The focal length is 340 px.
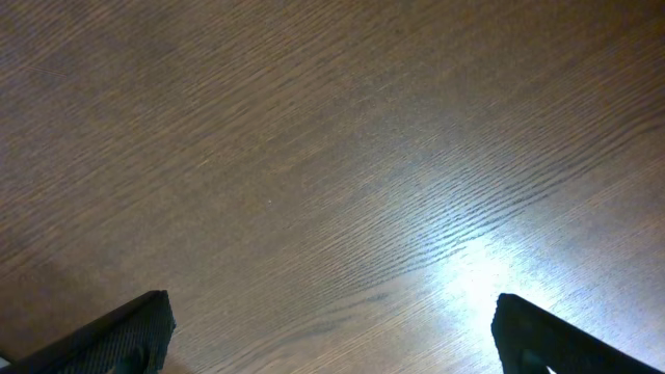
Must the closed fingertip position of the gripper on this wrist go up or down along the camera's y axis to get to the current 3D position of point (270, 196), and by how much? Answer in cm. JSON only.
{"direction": "up", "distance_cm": 2.7}

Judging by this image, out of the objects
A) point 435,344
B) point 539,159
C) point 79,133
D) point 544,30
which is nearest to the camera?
point 79,133

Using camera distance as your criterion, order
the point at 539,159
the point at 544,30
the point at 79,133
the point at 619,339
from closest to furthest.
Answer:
the point at 79,133 < the point at 544,30 < the point at 539,159 < the point at 619,339

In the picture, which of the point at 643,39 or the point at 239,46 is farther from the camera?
the point at 643,39

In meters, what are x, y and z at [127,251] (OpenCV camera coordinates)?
(-0.147, 0.048, 0.244)

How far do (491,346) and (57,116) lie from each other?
39.1 centimetres

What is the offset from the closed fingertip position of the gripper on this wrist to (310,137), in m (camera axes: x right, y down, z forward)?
(-0.014, -0.069, 0.148)

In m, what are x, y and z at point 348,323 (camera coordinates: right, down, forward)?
(0.016, 0.116, 0.283)

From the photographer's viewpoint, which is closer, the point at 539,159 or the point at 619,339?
the point at 539,159

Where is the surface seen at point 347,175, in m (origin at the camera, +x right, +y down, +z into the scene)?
(0.014, -0.008, 0.253)

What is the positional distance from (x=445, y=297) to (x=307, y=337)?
123 millimetres

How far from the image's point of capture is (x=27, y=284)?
0.240 meters

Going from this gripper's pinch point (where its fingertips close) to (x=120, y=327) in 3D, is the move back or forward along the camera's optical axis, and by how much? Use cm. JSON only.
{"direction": "back", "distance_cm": 2.2}

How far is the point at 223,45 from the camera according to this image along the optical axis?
0.725 ft

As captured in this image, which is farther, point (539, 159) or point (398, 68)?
point (539, 159)

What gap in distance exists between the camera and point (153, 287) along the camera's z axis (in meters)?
0.253

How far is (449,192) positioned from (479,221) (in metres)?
0.039

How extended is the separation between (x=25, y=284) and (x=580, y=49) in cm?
44.5

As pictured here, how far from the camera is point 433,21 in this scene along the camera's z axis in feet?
0.772

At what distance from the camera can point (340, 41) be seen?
0.755ft

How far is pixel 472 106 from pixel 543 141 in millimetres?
70

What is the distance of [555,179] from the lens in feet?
0.911

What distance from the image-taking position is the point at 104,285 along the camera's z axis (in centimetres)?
24.8

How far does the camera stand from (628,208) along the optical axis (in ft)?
0.965

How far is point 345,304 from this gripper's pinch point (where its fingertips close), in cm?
19.5

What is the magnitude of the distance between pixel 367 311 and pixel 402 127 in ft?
0.505

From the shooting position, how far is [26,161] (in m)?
0.221
